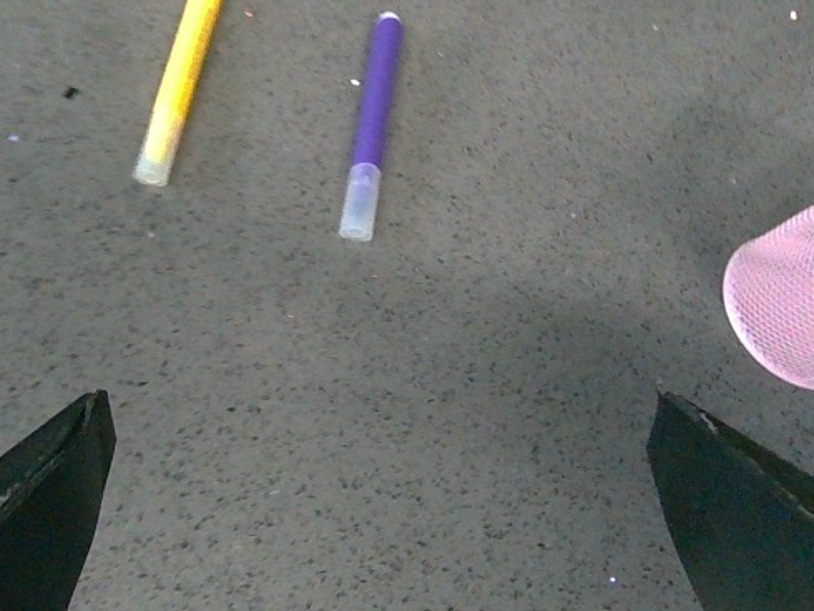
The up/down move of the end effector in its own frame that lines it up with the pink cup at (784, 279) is 0.073 metres down.
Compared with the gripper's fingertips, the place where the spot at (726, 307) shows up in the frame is higher.
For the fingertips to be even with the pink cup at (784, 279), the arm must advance 0.170 metres.
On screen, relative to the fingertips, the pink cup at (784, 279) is higher.
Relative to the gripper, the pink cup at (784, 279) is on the right.
